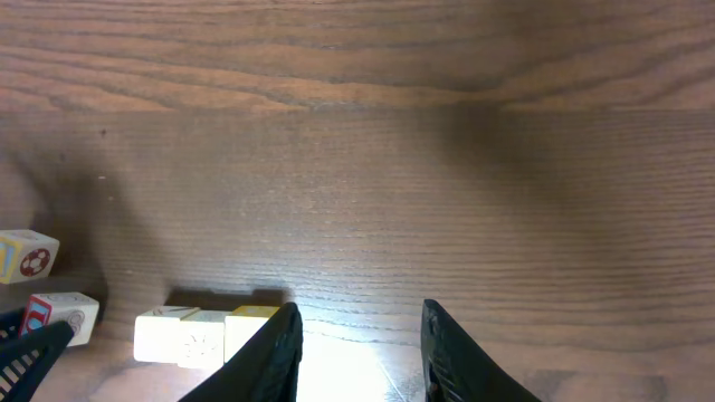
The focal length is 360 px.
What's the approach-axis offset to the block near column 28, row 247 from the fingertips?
0.142 m
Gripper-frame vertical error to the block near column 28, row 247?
down: 0.064 m
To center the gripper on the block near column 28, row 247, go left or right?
left
